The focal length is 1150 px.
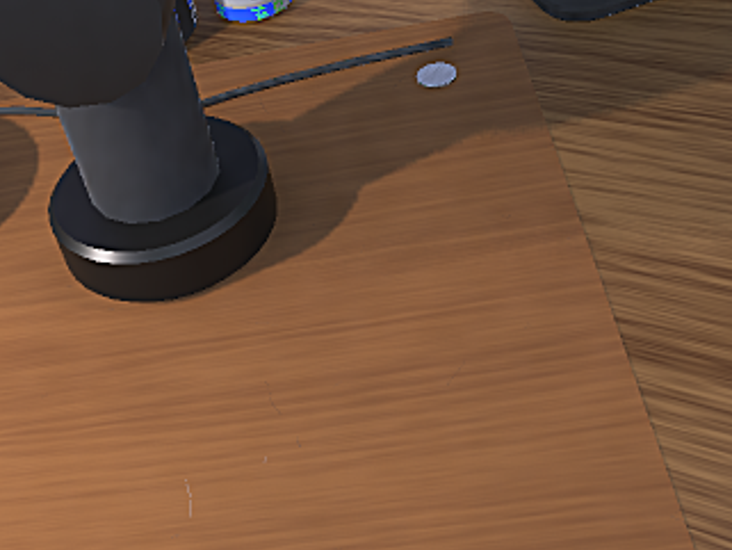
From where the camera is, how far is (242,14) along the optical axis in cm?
74.1

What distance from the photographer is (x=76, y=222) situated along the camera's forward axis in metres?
0.572

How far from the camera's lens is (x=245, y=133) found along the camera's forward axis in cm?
60.5

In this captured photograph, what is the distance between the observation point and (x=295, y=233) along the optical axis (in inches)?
23.44

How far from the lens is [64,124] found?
539mm

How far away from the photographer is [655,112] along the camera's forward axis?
0.624 metres

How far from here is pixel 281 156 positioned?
64.3cm

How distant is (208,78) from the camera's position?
0.710 metres
